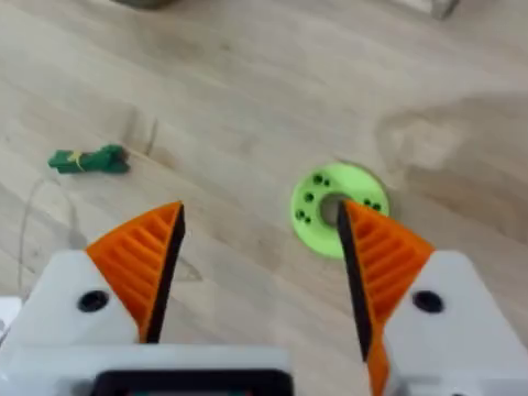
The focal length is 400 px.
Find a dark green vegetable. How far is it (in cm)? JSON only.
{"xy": [90, 162], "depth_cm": 45.9}
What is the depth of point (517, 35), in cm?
32.2
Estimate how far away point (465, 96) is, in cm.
33.8
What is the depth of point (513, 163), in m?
0.330
